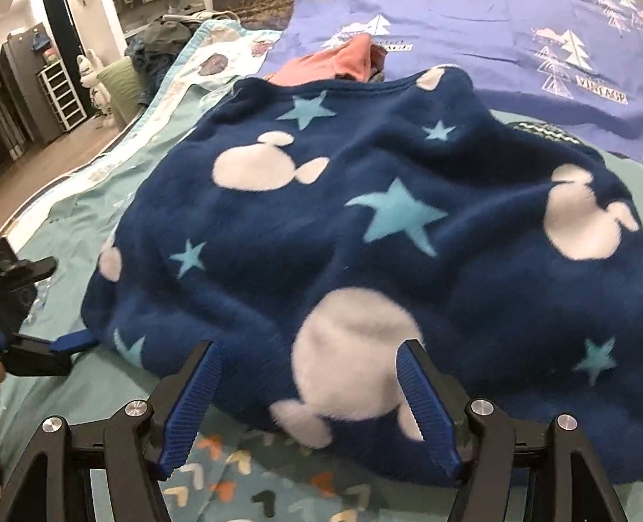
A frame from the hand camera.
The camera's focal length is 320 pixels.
How far is pixel [291, 466] away from pixel [358, 405]?
[a] 0.03m
[b] 0.11m
[c] 0.05m
-> c
When you look at this picture and think about how far things are from the camera, which would you say is nearer, pixel [114, 345] or pixel [291, 466]?
[a] pixel [114, 345]
[b] pixel [291, 466]
-> b
pixel [294, 182] further from lens than pixel [412, 450]
[a] Yes
[b] No
-> a
Guess how far pixel [242, 305] is from the lens.
[a] 1.75m
[b] 0.17m
[c] 0.80m
[d] 0.36m
-> b
Looking at this photo, what's the depth of pixel [358, 405]?
[a] 0.12m
[b] 0.21m
[c] 0.37m
[d] 0.07m
-> a
Calculate the distance from pixel [294, 182] to pixel [242, 305].
[a] 0.04m
[b] 0.09m
-> b
